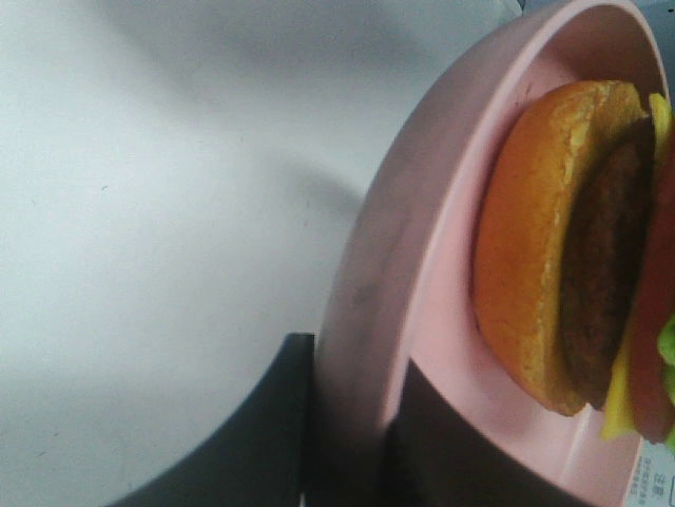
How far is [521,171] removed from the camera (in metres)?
0.135

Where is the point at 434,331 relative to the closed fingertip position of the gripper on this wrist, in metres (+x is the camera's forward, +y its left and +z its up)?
(0.016, -0.025, 0.006)

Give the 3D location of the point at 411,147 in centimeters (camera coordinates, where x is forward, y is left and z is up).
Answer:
(9.2, -1.3, 1.5)

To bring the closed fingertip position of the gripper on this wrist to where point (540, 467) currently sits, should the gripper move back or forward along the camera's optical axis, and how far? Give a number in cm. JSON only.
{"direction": "forward", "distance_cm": 6.1}

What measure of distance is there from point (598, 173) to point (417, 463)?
9.5 cm

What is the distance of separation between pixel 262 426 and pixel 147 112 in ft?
0.576

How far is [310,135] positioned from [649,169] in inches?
7.30

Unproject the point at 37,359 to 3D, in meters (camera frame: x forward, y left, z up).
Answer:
(0.195, 0.110, -0.046)

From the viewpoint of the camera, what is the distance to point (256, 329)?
10.47 inches

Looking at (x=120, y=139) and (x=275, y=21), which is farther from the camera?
(x=275, y=21)

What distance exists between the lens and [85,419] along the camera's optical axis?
0.685ft

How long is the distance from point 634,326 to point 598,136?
0.047 metres

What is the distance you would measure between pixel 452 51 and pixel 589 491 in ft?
0.950

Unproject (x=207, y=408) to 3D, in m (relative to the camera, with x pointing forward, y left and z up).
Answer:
(0.248, 0.061, -0.082)

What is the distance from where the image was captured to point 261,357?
269mm

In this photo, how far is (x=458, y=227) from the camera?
141 millimetres

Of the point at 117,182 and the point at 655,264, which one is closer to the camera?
the point at 655,264

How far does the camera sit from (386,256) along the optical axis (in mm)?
82

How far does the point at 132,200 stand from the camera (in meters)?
0.217

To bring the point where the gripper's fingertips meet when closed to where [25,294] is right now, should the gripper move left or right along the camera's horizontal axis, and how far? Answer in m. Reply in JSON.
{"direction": "left", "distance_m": 0.112}

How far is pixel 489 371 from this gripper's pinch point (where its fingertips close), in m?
0.057

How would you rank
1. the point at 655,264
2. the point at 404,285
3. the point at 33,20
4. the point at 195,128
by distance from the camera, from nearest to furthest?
1. the point at 404,285
2. the point at 655,264
3. the point at 33,20
4. the point at 195,128

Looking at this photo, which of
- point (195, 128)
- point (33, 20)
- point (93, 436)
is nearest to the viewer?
point (33, 20)

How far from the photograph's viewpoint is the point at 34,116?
19.1 cm

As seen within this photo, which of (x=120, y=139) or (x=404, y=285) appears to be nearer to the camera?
(x=404, y=285)

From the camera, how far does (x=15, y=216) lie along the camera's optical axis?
18.8 cm

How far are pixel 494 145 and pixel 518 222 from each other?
0.98 inches
